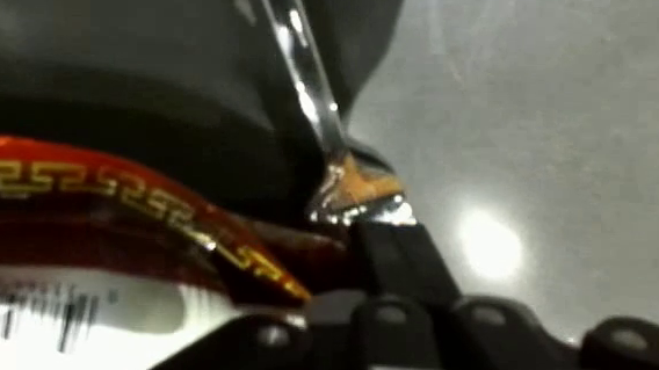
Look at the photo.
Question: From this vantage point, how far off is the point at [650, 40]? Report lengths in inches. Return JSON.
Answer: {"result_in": 7.6}

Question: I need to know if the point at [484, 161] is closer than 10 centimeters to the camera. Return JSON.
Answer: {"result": false}

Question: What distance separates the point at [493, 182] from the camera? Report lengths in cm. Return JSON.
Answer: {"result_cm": 20.7}

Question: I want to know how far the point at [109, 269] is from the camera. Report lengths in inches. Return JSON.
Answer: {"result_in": 6.0}

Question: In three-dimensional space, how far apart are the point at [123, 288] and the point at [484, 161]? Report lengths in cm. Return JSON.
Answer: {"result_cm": 9.3}

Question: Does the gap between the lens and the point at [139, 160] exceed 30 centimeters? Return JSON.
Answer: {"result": false}

